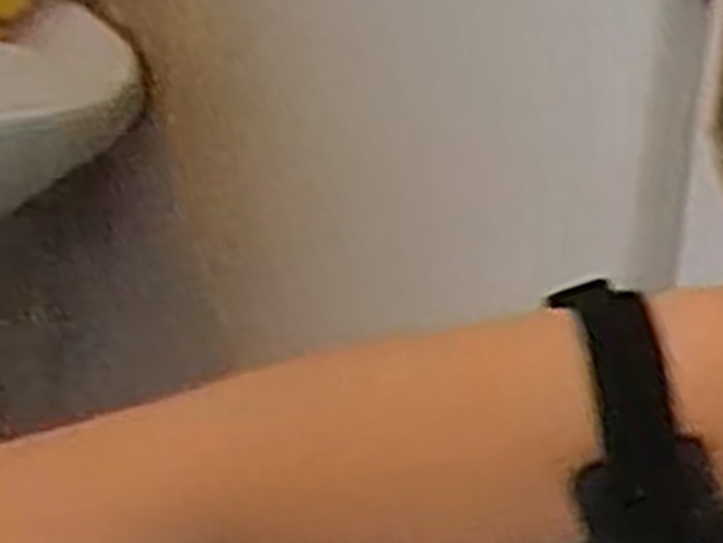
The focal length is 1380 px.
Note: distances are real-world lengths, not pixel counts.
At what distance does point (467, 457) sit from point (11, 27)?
0.74 metres

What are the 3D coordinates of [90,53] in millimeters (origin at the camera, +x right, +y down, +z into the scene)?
(-201, -162, 1033)

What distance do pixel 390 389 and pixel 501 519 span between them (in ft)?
0.15

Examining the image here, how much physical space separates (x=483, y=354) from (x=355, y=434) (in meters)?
0.04

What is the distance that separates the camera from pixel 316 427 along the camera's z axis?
0.37m

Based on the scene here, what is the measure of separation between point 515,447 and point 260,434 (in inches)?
2.64

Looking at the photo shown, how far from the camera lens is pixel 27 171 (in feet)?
2.74

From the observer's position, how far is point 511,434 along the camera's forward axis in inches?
14.45

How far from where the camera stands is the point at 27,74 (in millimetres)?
1017

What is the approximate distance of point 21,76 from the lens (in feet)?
3.34

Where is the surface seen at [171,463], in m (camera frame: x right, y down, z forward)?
(-0.049, 0.049, 0.363)

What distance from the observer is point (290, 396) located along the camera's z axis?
36.8cm

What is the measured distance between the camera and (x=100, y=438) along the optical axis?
1.181 feet

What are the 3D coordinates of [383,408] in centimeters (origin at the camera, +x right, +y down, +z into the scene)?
(0.6, 3.6, 37.0)

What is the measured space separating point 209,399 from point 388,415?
4.7 centimetres

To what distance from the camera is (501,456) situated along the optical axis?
36.7cm

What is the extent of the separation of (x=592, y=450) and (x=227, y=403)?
97 mm

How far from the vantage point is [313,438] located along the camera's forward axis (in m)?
0.37
